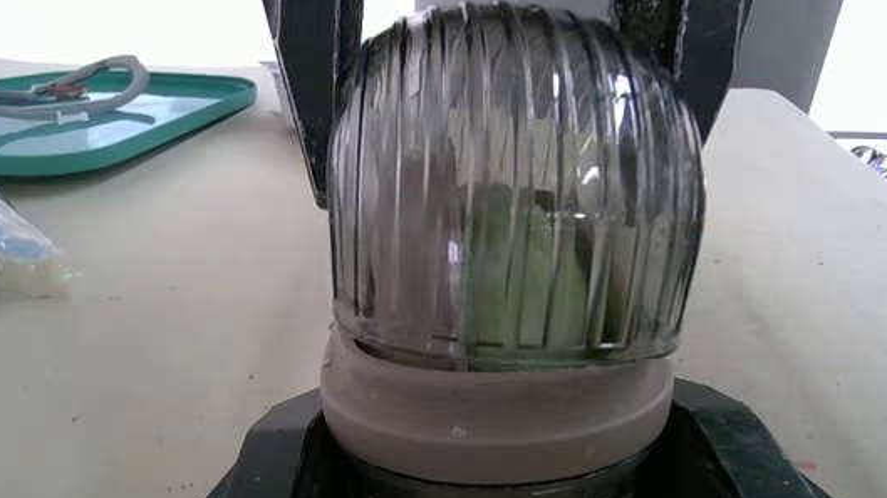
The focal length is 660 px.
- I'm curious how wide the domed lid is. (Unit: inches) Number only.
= 1.5
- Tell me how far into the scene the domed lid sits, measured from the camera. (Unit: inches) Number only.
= 2.4
